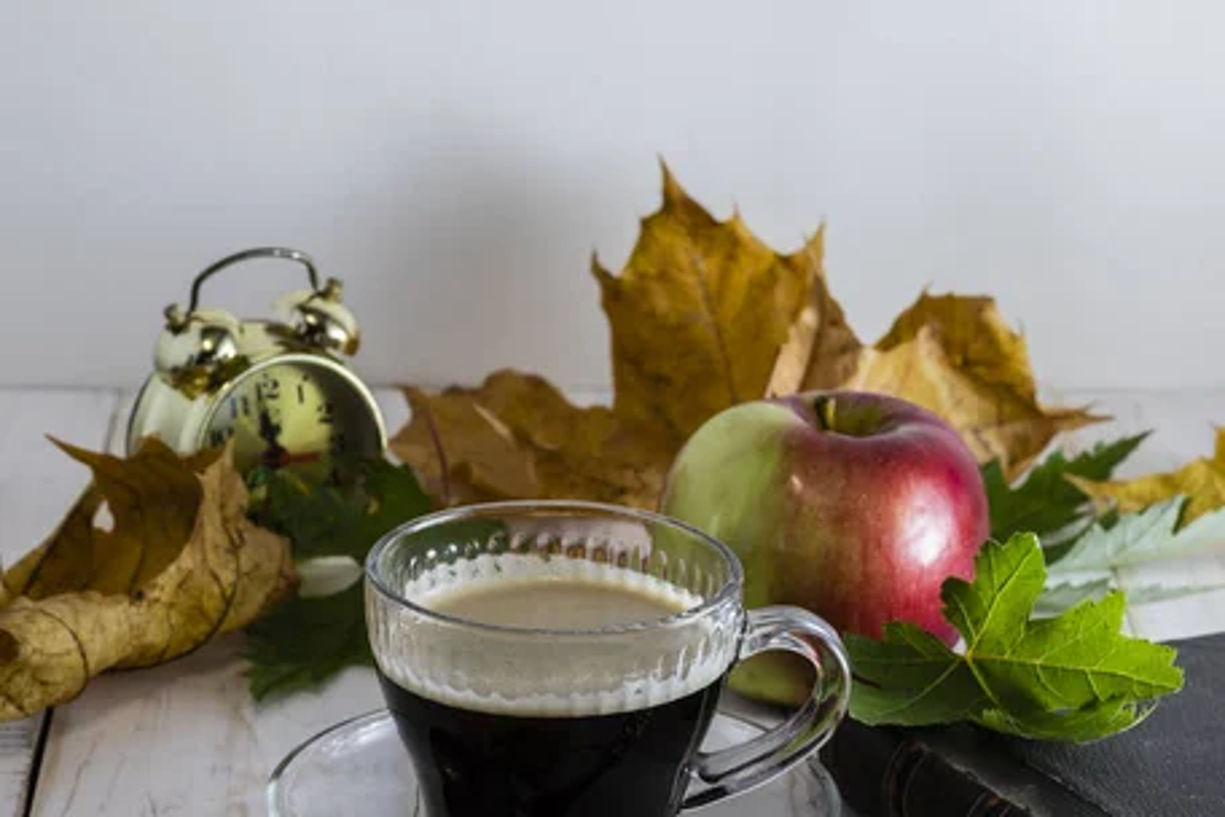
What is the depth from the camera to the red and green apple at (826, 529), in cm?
84.4
